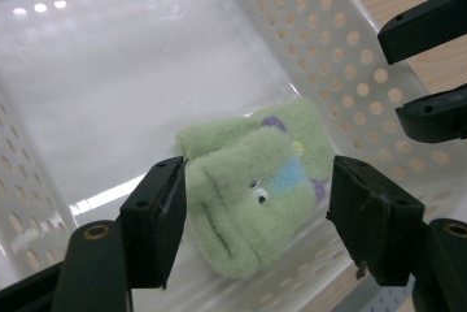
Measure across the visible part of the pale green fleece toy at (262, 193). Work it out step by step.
Physical span ≈ 8.2 cm
Endpoints: (243, 118), (279, 257)
Span in the image = √((279 − 243)² + (257 − 118)²) = 144 px
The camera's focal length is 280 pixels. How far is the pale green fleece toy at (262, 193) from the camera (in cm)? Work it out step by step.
Depth = focal length × physical span ÷ span in the image = 280 × 8.2 ÷ 144 = 15.9 cm
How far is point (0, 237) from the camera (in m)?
0.094
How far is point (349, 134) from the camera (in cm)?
21.8
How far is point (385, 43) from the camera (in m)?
0.145
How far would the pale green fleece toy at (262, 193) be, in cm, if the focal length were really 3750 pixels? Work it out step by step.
Depth = focal length × physical span ÷ span in the image = 3750 × 8.2 ÷ 144 = 213.5 cm
